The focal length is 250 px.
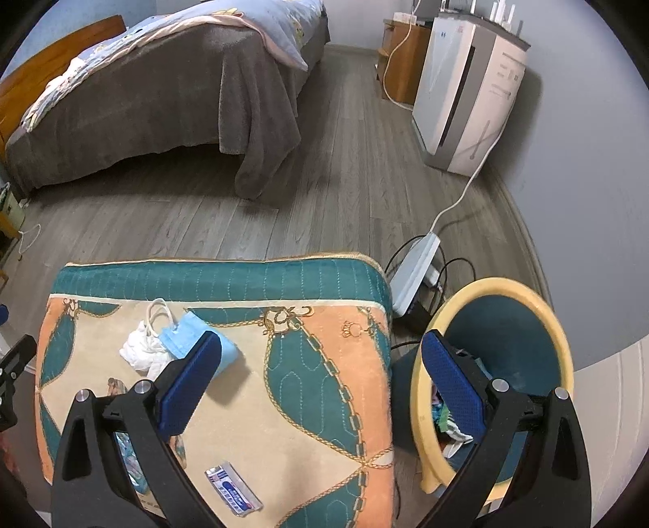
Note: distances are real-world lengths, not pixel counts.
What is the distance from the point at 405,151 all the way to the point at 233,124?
64.1 centimetres

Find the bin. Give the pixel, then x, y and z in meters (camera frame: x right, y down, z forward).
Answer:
(521,338), at (0.290, 0.106, 0.265)

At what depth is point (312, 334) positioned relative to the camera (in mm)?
233

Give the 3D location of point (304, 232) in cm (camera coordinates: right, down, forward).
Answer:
(-4.2, -8.1, 60.2)

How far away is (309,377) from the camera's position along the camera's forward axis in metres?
0.213

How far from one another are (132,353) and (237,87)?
0.527 meters

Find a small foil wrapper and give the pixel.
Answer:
(232,488)

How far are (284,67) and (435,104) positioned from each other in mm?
512

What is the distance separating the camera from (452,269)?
0.567 metres

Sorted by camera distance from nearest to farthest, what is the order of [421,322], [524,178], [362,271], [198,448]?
[198,448], [362,271], [421,322], [524,178]

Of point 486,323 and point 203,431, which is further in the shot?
point 486,323

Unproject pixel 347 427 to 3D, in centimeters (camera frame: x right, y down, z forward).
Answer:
(2.3, 14.3, 18.7)

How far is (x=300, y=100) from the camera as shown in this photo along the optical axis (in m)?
1.046

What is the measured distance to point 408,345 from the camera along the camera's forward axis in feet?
1.519

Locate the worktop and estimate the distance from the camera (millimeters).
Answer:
(324, 390), 207 millimeters

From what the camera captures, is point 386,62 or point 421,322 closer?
point 421,322

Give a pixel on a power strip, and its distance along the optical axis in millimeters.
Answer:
[415, 276], 472 millimeters

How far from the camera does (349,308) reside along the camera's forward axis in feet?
0.813

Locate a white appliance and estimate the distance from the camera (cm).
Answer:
[466, 89], 51.6 cm

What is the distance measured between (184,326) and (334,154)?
2.421 feet

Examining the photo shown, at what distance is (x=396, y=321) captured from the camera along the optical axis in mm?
478

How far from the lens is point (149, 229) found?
588 mm
